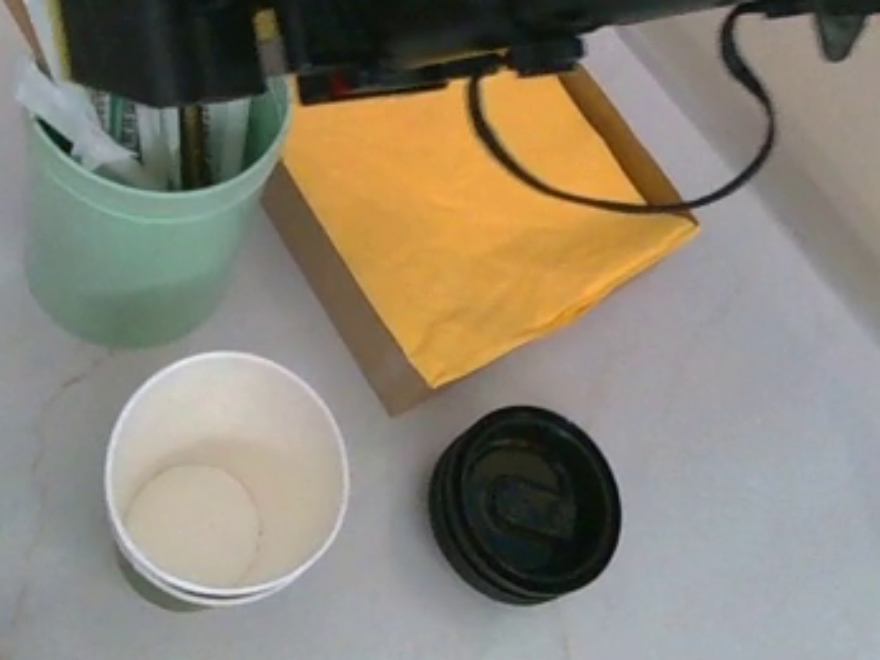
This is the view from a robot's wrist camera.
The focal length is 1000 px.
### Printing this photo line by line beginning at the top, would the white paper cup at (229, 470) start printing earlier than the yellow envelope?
no

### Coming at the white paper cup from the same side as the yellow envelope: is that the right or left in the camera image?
right

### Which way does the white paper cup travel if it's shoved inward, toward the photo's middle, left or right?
right

